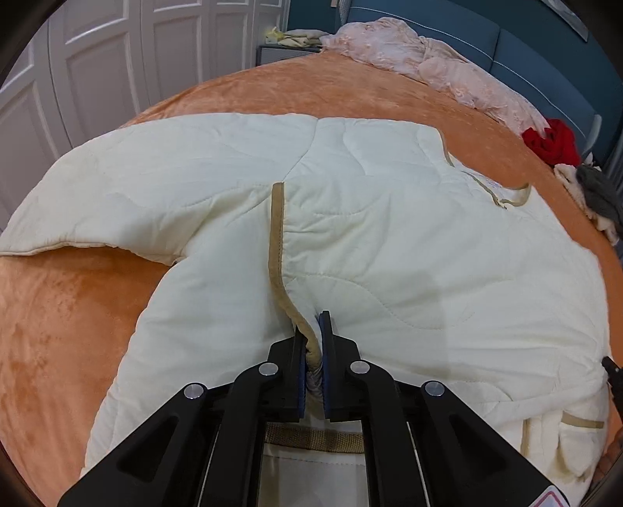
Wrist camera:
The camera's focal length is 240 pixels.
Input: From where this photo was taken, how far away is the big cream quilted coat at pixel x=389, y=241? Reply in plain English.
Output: Estimated at 136 mm.
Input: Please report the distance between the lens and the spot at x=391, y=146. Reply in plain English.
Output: I'd say 220 mm.
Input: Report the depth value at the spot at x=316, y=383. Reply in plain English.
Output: The spot at x=316, y=383 sits about 91 mm away.
